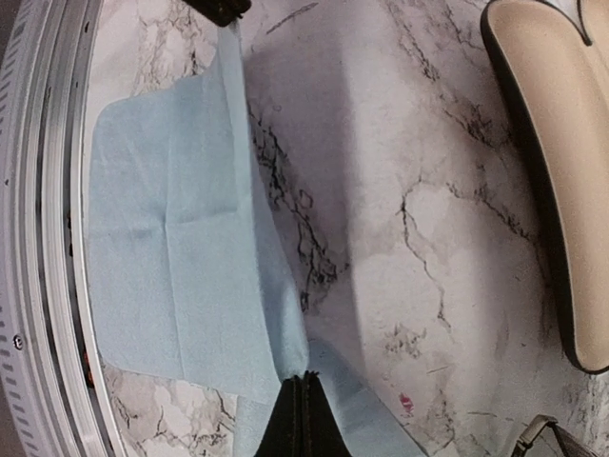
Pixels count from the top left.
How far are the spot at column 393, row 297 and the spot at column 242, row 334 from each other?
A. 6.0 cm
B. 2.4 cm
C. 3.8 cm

A

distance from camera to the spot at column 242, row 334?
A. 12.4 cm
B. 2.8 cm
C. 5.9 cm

A

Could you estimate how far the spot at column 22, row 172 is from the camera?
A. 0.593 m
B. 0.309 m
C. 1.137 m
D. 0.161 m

D

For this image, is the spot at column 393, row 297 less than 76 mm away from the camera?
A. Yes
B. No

B

